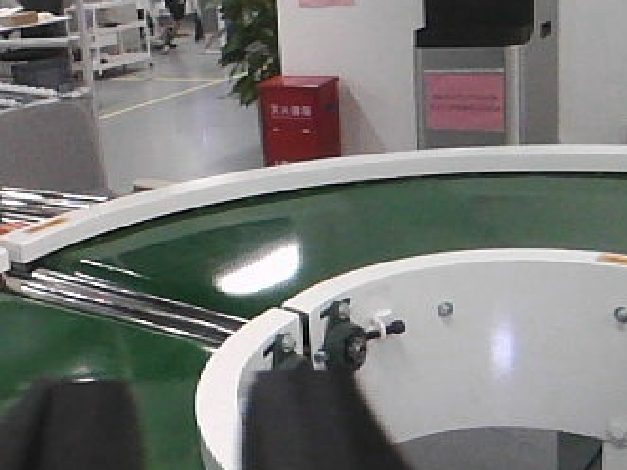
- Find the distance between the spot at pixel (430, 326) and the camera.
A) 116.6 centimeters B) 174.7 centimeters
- A) 116.6 centimeters
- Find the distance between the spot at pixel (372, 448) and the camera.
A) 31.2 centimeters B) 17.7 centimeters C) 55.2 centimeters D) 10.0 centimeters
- D) 10.0 centimeters
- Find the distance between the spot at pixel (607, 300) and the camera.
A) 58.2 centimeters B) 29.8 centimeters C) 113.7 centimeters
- C) 113.7 centimeters
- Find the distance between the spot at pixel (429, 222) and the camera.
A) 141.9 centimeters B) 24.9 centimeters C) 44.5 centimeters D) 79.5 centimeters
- A) 141.9 centimeters
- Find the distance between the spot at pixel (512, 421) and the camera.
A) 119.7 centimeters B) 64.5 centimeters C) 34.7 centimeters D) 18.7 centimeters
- A) 119.7 centimeters
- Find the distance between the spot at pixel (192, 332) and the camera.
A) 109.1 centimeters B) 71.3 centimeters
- A) 109.1 centimeters
